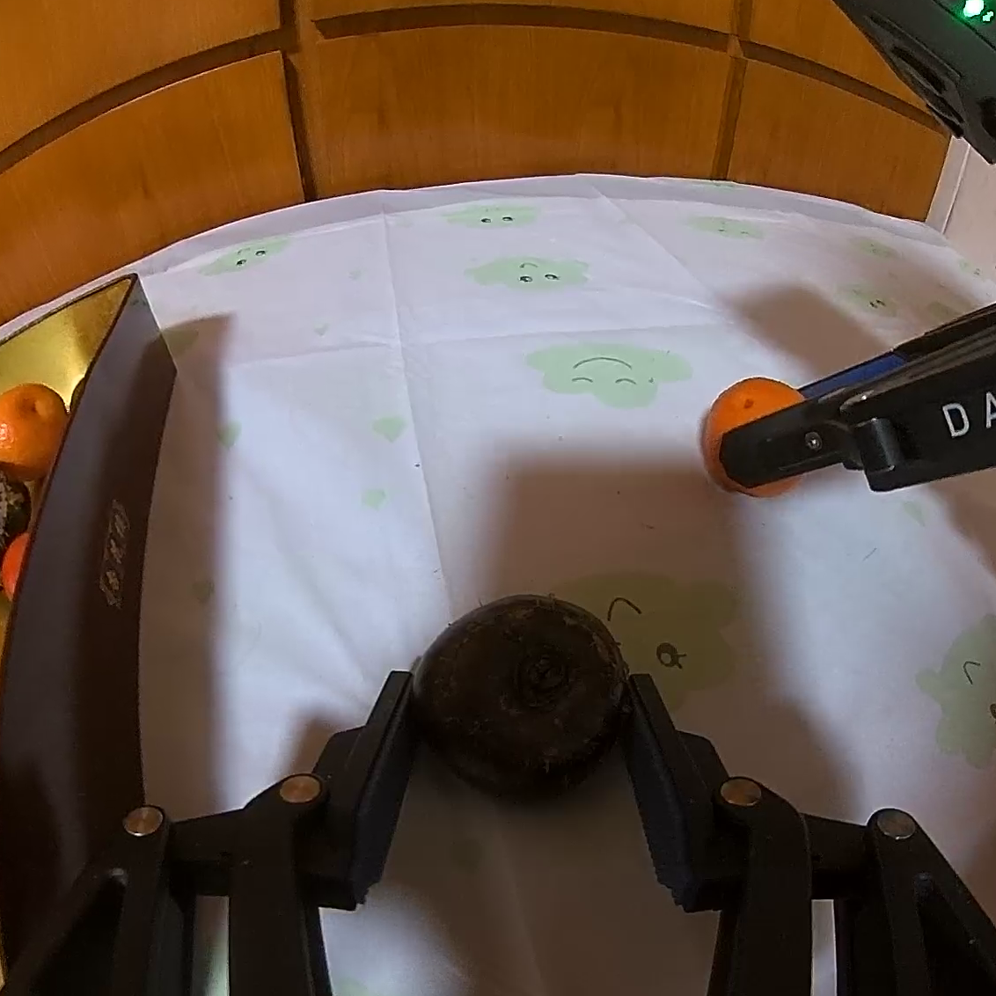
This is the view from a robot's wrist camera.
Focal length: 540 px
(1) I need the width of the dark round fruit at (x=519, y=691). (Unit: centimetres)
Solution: 4
